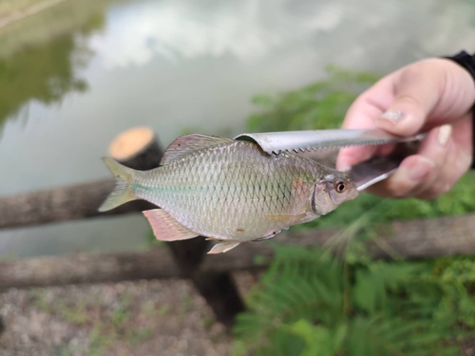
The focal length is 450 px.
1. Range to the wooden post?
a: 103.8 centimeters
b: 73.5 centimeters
a: 103.8 centimeters
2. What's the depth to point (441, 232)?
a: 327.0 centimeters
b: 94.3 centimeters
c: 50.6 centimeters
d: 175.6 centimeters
b: 94.3 centimeters
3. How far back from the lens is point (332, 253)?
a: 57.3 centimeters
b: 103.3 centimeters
b: 103.3 centimeters
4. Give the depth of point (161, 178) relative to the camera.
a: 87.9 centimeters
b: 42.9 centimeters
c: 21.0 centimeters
b: 42.9 centimeters
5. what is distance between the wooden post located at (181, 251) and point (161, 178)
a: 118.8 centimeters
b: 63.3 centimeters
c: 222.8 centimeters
b: 63.3 centimeters
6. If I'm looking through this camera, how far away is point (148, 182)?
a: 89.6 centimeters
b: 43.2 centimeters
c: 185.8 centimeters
b: 43.2 centimeters
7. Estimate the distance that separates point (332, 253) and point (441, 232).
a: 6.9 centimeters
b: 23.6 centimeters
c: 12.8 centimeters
b: 23.6 centimeters
